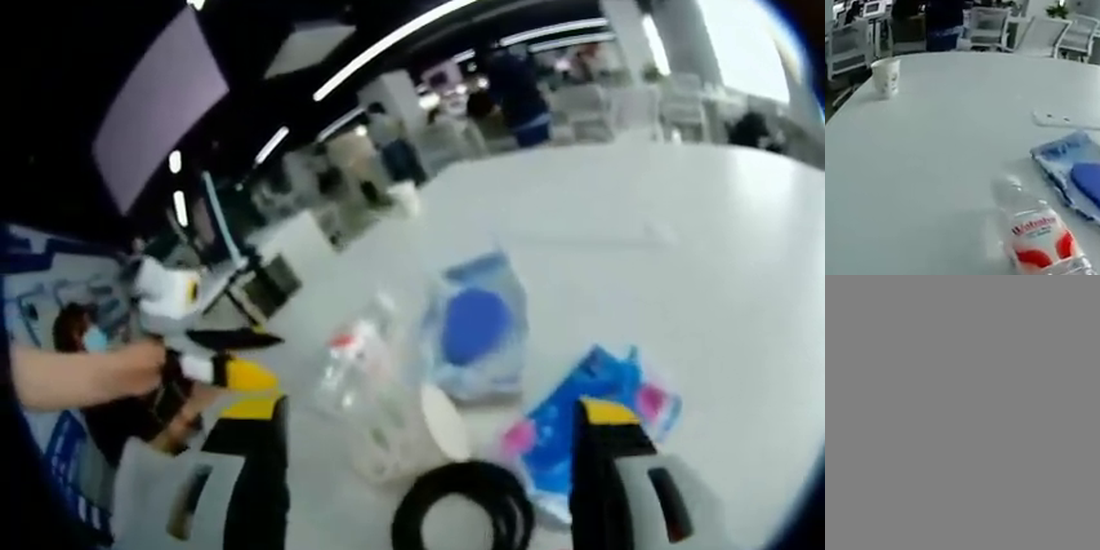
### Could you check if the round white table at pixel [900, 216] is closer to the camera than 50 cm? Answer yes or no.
Yes

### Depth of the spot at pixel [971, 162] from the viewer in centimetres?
Approx. 33.1 cm

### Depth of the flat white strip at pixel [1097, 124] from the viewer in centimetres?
Approx. 43.0 cm

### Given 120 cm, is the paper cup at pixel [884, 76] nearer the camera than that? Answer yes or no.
Yes

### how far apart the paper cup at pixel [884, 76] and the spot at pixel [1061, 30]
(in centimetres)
Approx. 186.9 cm

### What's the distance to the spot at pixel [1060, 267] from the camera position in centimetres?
Approx. 13.9 cm

